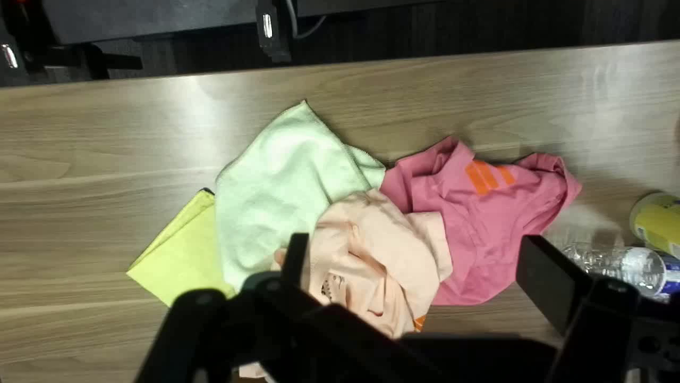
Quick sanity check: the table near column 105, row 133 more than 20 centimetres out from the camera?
yep
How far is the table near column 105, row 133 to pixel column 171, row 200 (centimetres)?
roughly 10.5 centimetres
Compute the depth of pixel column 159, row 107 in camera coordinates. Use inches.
17.6 inches, roughly.
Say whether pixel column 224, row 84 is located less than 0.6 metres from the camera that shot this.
yep
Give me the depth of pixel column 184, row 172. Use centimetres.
It's roughly 47.3 centimetres from the lens.
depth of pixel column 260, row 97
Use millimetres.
Roughly 451 millimetres.
